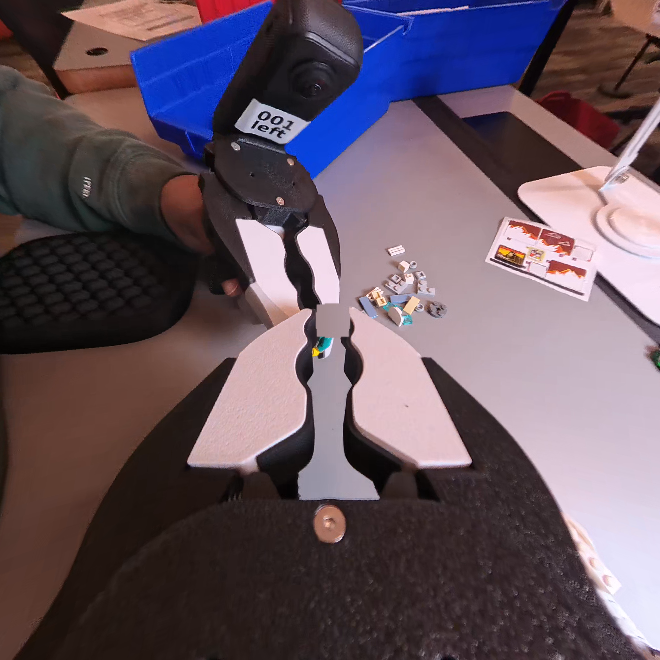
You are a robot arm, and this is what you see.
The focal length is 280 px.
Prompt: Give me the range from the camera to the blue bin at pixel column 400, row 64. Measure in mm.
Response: The blue bin at pixel column 400, row 64 sits about 402 millimeters away.

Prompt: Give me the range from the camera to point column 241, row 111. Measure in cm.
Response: I'd say 16.1 centimeters.

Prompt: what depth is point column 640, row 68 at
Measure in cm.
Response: About 238.8 centimeters.

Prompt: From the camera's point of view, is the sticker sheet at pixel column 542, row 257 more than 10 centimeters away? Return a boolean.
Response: True

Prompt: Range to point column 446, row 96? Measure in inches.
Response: Roughly 18.8 inches from the viewpoint.

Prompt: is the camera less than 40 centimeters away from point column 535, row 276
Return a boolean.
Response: True

